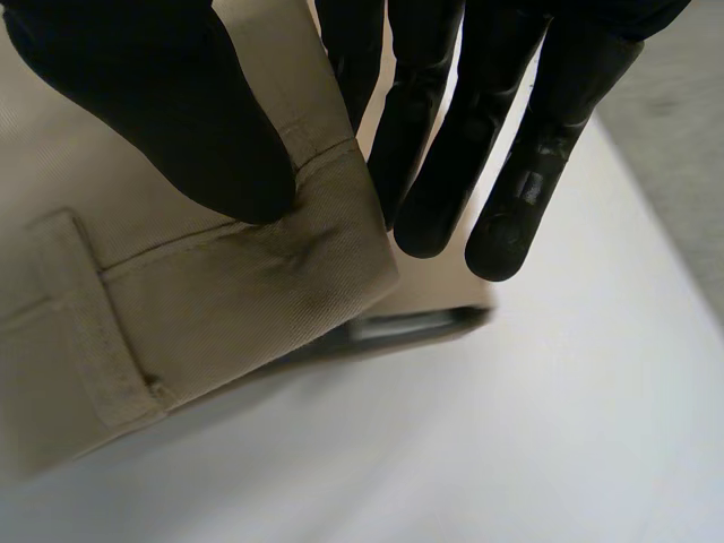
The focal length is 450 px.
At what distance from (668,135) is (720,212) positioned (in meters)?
0.117

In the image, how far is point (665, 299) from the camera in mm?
543

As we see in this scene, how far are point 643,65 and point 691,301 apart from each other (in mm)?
314

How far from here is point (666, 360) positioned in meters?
0.497

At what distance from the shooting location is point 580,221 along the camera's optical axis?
516mm

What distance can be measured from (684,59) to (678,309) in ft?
1.014

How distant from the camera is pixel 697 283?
590mm

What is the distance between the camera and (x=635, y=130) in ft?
1.969

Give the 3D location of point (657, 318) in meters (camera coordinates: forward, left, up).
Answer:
(0.522, -0.354, -0.060)

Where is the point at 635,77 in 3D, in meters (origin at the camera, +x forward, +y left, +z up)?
(0.585, -0.368, 0.253)

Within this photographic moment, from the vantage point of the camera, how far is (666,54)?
0.556 meters

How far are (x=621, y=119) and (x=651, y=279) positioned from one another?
229mm

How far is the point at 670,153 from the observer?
578mm

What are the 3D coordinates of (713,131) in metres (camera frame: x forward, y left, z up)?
(0.542, -0.436, 0.167)

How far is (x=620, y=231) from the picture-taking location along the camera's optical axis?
0.549 m

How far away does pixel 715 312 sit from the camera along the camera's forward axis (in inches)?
23.12
